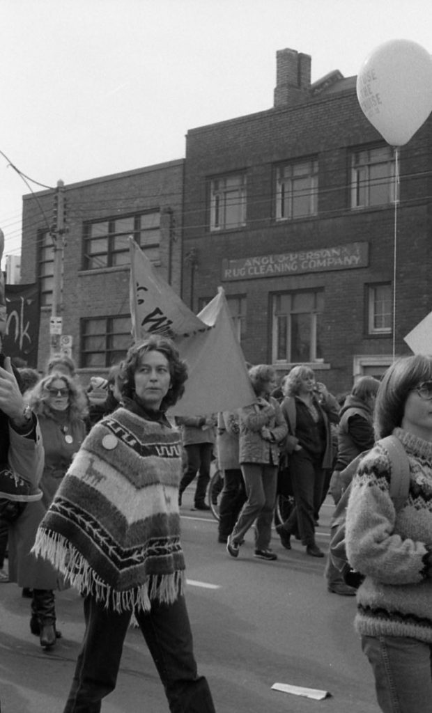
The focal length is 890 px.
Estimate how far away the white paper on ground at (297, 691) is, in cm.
484.8
